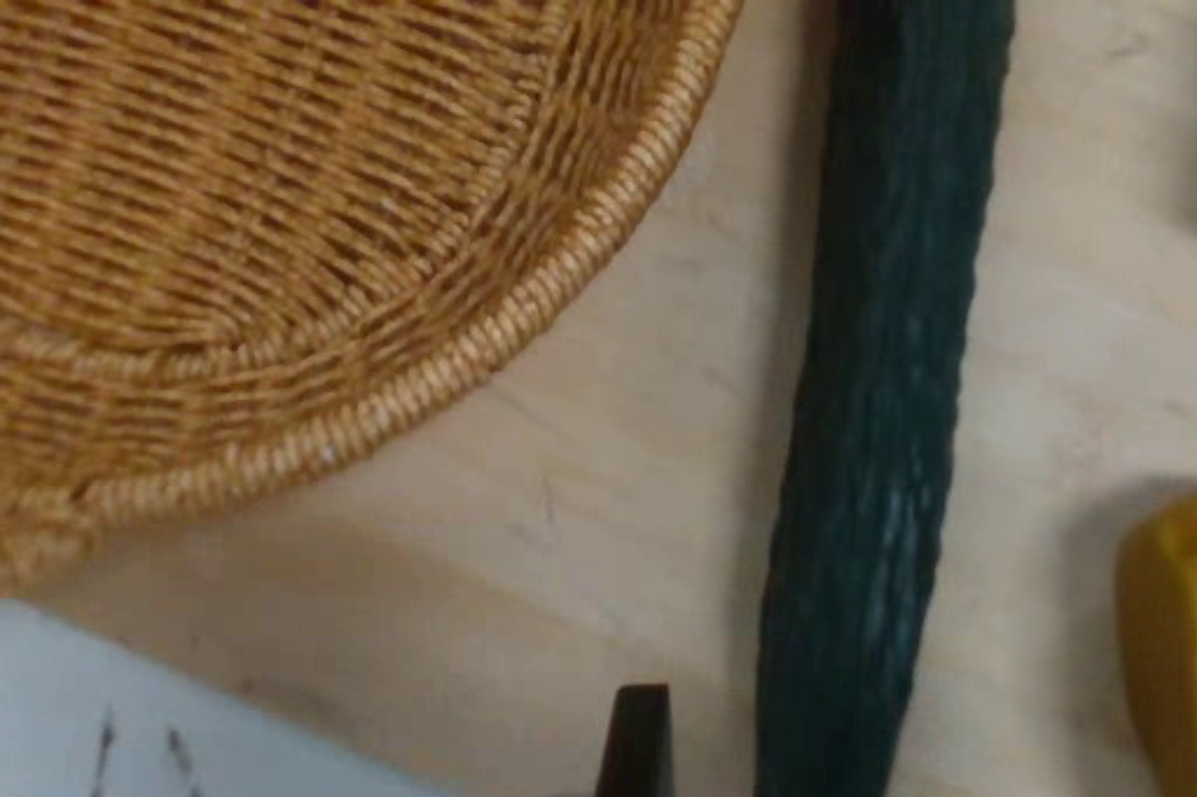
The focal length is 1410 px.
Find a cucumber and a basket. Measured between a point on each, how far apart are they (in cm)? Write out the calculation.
Cucumber: pixel (922, 64), depth ≈ 30.6 cm
Basket: pixel (293, 216), depth ≈ 32.6 cm
Gap across the image ≈ 14.4 cm
Depth gap = 32.6 - 30.6 = 2.0 cm
Total distance = sqrt(gap across the image^2 + depth gap^2) = sqrt(14.4^2 + 2.0^2) = 14.5 cm
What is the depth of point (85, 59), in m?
0.331
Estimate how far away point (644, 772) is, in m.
0.156
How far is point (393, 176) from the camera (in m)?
0.326
